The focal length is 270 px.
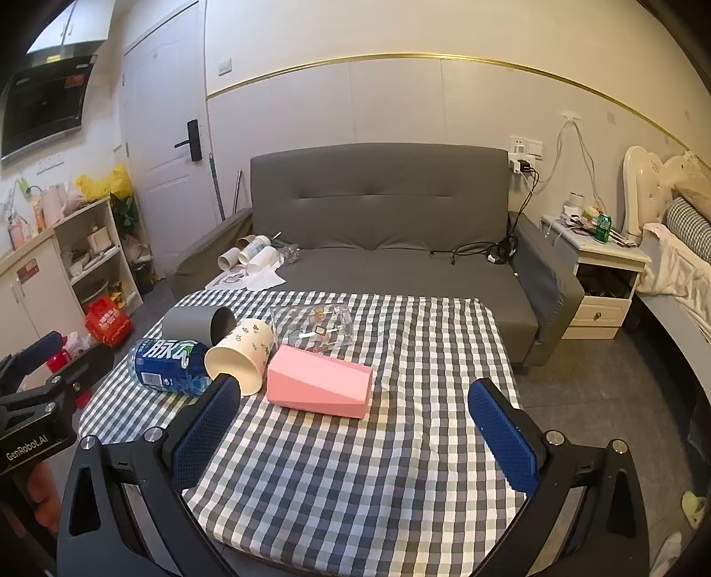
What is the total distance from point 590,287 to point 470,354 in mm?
1012

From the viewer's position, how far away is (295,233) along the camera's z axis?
119.0cm

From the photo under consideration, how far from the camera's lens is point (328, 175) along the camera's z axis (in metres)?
1.07

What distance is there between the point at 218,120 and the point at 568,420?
2.05m

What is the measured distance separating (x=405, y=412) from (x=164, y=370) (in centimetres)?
27.1

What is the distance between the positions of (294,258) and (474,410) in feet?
3.38

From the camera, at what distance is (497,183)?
93.0 cm

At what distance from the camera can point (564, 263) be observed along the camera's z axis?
66.2 centimetres

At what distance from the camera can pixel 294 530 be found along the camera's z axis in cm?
15.9

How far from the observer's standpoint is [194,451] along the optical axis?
0.203ft

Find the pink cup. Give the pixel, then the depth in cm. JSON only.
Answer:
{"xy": [318, 381], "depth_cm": 24.1}

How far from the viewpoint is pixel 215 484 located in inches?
7.46

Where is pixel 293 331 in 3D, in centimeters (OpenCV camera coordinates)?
(-8.8, 4.7, 37.7)

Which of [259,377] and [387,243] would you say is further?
[387,243]

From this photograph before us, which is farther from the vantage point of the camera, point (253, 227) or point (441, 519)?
point (253, 227)

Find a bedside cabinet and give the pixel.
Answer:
[599, 275]

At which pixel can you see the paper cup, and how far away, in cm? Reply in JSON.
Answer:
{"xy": [242, 350], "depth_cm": 26.5}

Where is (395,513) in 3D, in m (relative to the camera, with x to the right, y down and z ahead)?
(0.032, 0.175, 0.171)

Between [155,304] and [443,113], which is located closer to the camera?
[443,113]

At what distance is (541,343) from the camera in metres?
0.68
